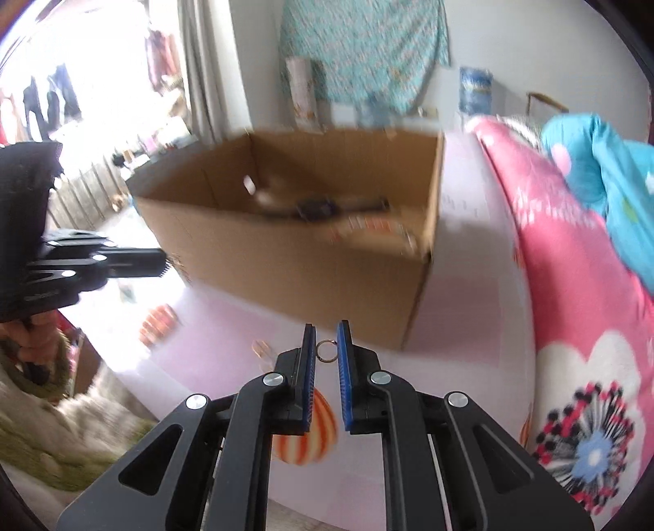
### how far apart the open cardboard box at (311, 266) and the spot at pixel (124, 188)
In centimeters, please.
It comes to 275.6cm.

### Roughly how much farther back than the spot at pixel (216, 359) is the spot at pixel (294, 131)? In centimeters, please.
Depth difference is 13.6cm.

### Could you estimate how far the open cardboard box at (311, 266) is from the camera? In centimeters, please.
16.9cm from the camera.

### Camera distance of the spot at pixel (146, 427)? In centimeters, please.
I'd say 15.0cm.

### How much distance separates the camera from the spot at pixel (301, 207)? In centimeters, please.
The spot at pixel (301, 207) sits about 34.8cm away.

### Note to self: check how much farther the spot at pixel (124, 188) is from the camera than the spot at pixel (363, 303). In centimeters, please.
167.0cm, approximately.

### what is distance of the spot at pixel (417, 371) to the camera
In centimeters, please.
The spot at pixel (417, 371) sits about 18.6cm away.

### distance the spot at pixel (417, 371) and the spot at pixel (216, 359)
In centimeters, please.
They're about 17.9cm apart.

